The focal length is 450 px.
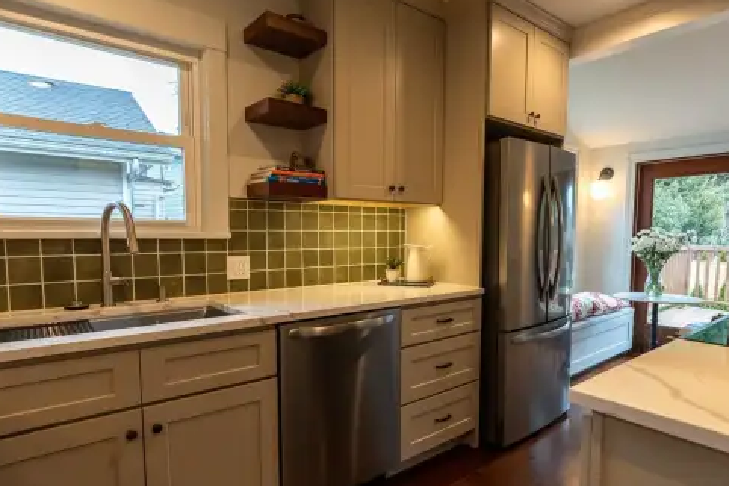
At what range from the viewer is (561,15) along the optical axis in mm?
2732

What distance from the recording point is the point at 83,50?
195cm

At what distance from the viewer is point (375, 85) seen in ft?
7.70

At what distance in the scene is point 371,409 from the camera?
189 centimetres

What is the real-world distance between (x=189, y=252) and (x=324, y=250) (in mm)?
739

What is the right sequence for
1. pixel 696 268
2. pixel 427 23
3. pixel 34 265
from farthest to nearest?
1. pixel 696 268
2. pixel 427 23
3. pixel 34 265

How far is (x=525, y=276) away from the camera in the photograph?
2450 millimetres

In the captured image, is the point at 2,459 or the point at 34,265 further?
the point at 34,265

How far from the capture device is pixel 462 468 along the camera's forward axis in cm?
221

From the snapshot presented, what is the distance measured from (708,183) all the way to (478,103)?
308 centimetres

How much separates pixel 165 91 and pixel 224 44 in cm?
35

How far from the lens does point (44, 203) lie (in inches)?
72.1

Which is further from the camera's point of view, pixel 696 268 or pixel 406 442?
pixel 696 268

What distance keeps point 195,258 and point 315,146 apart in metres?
0.81

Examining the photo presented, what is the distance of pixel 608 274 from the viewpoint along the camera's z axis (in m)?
4.64

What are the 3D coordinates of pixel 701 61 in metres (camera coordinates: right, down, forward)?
(2.47, -1.32, 3.28)

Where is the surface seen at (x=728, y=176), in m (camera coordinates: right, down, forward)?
(3.29, -0.59, 3.98)

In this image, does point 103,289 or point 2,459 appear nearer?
point 2,459

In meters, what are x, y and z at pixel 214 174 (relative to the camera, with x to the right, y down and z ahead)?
(-0.71, -0.31, 2.15)

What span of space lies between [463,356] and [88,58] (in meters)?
2.20

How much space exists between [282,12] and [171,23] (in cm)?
57

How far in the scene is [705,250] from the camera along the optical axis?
4.14 metres

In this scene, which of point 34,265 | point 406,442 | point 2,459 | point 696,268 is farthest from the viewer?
point 696,268
